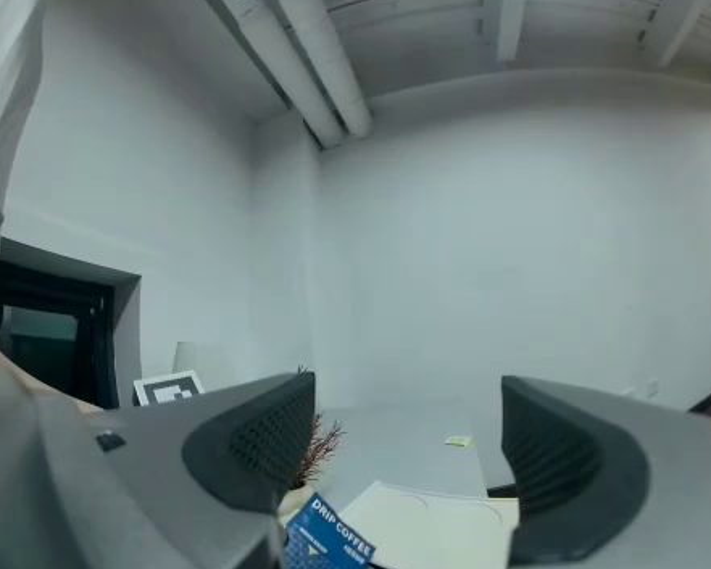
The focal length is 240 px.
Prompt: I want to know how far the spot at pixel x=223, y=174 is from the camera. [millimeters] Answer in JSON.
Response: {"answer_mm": 1265}

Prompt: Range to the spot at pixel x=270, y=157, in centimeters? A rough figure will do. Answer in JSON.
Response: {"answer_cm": 147}

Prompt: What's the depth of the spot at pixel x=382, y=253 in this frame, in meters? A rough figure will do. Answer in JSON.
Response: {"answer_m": 1.31}

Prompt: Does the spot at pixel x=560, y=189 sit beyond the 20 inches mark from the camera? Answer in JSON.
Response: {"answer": true}

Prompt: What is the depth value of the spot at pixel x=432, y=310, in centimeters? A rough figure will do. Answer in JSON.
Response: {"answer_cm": 117}

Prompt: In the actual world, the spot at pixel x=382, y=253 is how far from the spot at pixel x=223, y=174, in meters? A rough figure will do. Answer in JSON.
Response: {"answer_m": 1.02}

